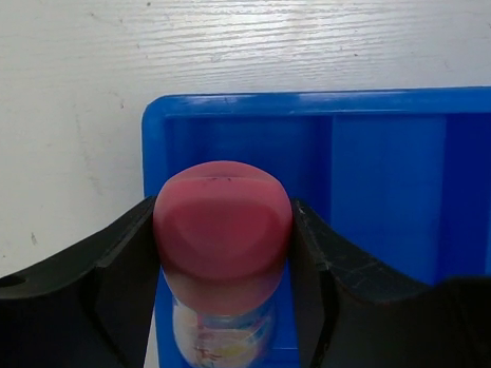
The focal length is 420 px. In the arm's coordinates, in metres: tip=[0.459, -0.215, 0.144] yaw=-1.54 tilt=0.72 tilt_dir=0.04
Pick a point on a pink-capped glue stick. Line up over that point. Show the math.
Pink-capped glue stick: at (223, 223)
Going straight down, the gripper lands at: (225, 206)
Offset right in the image ~ 0.001 m
Offset up in the image ~ 0.002 m
Image right, in the arm's axes = (cos(yaw), sin(yaw)) = (cos(-1.54), sin(-1.54)) = (0.031, -1.000)
Image up, in the arm's axes = (-sin(yaw), cos(yaw)) = (1.000, 0.031)
Move = offset right * image right + offset up * image up = 0.001 * (0.031, -1.000) + 0.002 * (1.000, 0.031) = (0.002, -0.001) m
Goal = tip + move = (0.459, -0.215) + (0.002, -0.001) = (0.461, -0.216) m
Distance to move = sqrt(0.002**2 + (-0.001)**2) = 0.002 m
Lined up already (within 0.02 m)? 0.002 < 0.02, so yes
